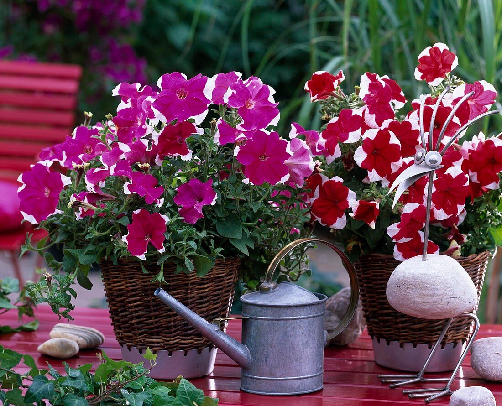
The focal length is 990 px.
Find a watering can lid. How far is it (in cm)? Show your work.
Position in the image: (281, 296)
Edge pixels: (240, 298), (321, 299)
Span in the image = √((321 − 240)² + (299 − 298)²) = 81 px
Real span ≈ 11.5 cm
Depth = focal length × real span / span in the image = 990 × 11.5 / 81 = 140.6 cm
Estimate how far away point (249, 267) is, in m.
1.57
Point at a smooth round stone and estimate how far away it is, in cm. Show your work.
Position in the image: (431, 288)
Edge pixels: (387, 284), (477, 291)
Span in the image = √((477 − 387)² + (291 − 284)²) = 90 px
Real span ≈ 12.4 cm
Depth = focal length × real span / span in the image = 990 × 12.4 / 90 = 136.4 cm
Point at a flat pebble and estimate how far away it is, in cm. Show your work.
Position in the image: (78, 335)
Edge pixels: (52, 329), (104, 340)
Span in the image = √((104 − 52)² + (340 − 329)²) = 53 px
Real span ≈ 9.0 cm
Depth = focal length × real span / span in the image = 990 × 9.0 / 53 = 168.1 cm
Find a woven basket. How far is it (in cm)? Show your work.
Position in the image: (157, 316)
Edge pixels: (110, 308), (232, 297)
Span in the image = √((232 − 110)² + (308 − 297)²) = 122 px
Real span ≈ 18.2 cm
Depth = focal length × real span / span in the image = 990 × 18.2 / 122 = 147.7 cm
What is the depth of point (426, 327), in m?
1.53
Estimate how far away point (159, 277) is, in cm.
139.4
